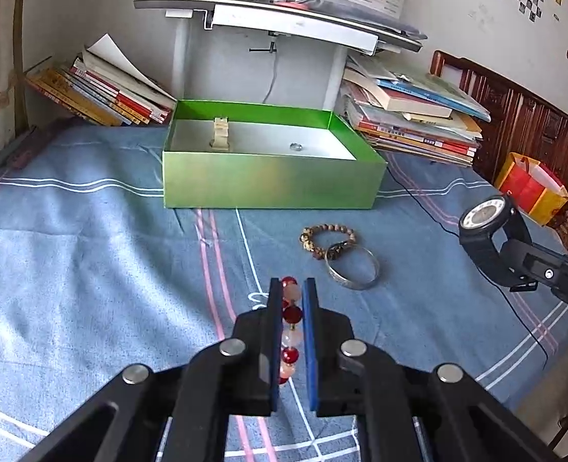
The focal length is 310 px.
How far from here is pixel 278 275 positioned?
11.94 inches

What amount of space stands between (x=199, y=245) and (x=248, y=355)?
25.4 cm

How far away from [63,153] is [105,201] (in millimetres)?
177

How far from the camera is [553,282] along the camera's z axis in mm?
132

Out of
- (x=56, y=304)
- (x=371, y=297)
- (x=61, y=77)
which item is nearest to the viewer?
(x=56, y=304)

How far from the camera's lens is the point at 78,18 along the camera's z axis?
1.467 feet

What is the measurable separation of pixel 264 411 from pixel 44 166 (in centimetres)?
48.9

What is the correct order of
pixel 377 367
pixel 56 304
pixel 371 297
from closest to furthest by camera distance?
pixel 377 367 → pixel 56 304 → pixel 371 297

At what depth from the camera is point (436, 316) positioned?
286 mm

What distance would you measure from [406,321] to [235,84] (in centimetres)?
62.1

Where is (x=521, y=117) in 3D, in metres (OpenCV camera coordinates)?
(0.969, -0.441, 0.939)

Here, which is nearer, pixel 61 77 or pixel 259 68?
pixel 61 77

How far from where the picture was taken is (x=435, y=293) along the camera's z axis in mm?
314

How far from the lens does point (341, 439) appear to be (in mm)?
182

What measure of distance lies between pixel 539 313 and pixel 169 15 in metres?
0.646

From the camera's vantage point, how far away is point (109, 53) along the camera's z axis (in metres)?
0.397

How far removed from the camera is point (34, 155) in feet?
1.258

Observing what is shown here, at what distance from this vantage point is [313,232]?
14.24 inches

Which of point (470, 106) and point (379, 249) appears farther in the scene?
point (470, 106)

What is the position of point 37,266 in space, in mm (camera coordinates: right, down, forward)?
(-244, 40, 239)

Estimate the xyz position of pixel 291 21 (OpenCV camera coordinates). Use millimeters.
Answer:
(9, -283, 357)

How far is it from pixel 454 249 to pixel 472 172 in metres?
0.369
